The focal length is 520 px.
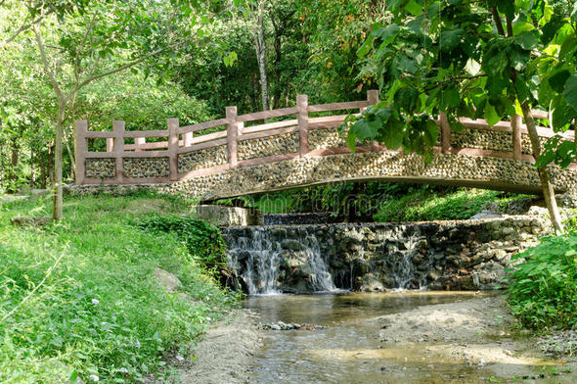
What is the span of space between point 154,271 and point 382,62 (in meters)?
5.71

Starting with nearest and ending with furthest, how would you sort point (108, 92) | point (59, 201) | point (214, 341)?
1. point (214, 341)
2. point (59, 201)
3. point (108, 92)

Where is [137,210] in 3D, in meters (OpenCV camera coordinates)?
(-3.54, 0.42, 12.26)

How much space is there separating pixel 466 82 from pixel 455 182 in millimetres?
11028

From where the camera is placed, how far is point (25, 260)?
5024 mm

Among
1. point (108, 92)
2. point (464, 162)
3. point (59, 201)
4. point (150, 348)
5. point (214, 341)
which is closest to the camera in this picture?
point (150, 348)

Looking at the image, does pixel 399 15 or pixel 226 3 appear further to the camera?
pixel 226 3

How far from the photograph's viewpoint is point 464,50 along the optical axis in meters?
2.58

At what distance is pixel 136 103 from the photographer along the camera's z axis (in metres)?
18.5

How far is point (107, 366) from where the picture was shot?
12.5ft

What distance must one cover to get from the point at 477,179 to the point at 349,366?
1010 centimetres

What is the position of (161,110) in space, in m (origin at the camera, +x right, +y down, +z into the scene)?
(-4.83, -3.11, 19.98)

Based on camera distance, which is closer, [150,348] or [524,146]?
[150,348]

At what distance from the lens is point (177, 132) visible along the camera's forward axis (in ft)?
47.0

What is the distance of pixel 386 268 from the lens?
1177cm

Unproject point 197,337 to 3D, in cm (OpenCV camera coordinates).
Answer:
(-97, 153, 552)

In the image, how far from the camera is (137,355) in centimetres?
400

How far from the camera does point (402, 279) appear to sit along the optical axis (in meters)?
11.6

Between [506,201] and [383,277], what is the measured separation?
20.4 feet

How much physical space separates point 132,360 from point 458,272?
28.7ft

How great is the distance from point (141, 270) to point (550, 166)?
1127 cm

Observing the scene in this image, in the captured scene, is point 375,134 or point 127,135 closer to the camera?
point 375,134

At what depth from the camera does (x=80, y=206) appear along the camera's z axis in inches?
475
